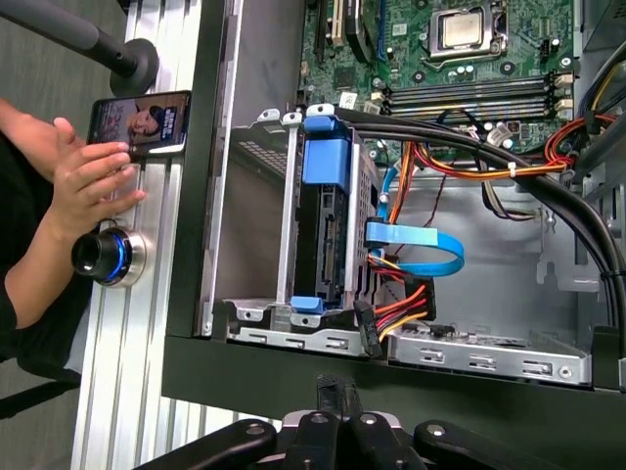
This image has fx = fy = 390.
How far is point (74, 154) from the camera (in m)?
0.449
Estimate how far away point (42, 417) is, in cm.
147.9
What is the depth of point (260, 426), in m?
0.106
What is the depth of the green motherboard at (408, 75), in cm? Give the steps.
True span ≈ 24.3 cm
Edges: (300, 75), (572, 75)
Span in the image = 572 - 300 = 272 px
Distance from the camera = focal length * true span / span in the image = 390 * 24.3 / 272 = 34.8 cm
